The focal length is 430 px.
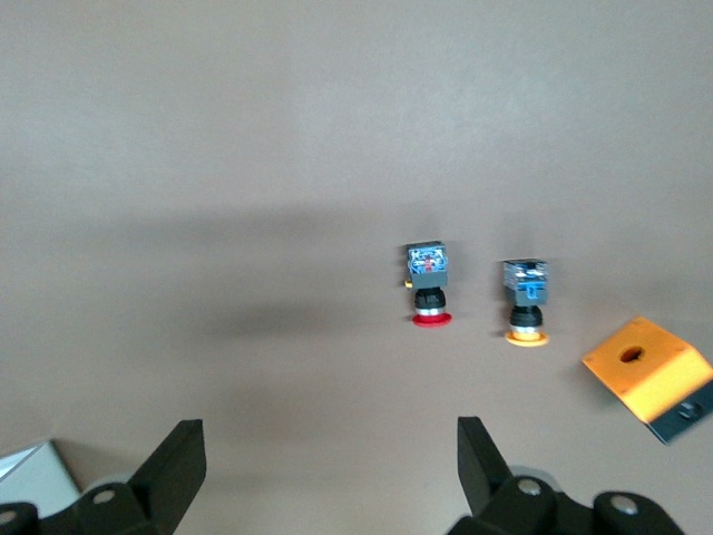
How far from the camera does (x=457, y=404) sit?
1.473 ft

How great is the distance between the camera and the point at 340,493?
483 mm

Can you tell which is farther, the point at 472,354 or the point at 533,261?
the point at 472,354

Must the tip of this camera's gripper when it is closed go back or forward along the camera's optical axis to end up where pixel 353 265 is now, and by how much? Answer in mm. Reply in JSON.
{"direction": "forward", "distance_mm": 252}

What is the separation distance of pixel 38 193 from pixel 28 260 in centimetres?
7.0

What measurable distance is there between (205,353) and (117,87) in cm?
26.3

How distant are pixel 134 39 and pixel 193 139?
3.74 inches

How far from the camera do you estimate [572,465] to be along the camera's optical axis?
0.463 m

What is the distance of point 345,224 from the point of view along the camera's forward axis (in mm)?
405

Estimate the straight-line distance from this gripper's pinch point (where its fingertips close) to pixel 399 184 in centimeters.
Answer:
27.2

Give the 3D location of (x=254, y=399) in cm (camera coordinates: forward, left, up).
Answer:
(45.5, 11.1, -13.8)

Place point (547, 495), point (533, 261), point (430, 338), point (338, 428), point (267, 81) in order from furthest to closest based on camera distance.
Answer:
point (338, 428) → point (430, 338) → point (533, 261) → point (267, 81) → point (547, 495)

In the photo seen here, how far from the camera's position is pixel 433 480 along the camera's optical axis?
18.68 inches

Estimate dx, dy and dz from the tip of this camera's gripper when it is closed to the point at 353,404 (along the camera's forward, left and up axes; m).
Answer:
(0.289, -0.005, -0.082)

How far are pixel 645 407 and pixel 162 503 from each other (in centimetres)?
38.6

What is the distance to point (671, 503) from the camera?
1.547 ft

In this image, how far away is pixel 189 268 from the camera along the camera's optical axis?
0.421m

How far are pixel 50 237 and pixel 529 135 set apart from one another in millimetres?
463

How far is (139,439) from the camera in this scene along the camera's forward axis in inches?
18.62

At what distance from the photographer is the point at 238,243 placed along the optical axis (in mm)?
413

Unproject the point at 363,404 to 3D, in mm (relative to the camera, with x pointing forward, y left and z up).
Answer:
(452, -5, -142)

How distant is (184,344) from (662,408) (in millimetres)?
445

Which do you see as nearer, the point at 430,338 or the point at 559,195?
the point at 559,195

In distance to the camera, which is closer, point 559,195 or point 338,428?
point 559,195

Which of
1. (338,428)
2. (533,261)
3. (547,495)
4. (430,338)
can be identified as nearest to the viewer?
(547,495)

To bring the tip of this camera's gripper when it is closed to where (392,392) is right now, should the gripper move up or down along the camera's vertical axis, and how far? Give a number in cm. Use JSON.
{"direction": "down", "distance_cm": 6.9}

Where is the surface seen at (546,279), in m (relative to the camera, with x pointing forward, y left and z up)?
(0.380, -0.165, -0.009)
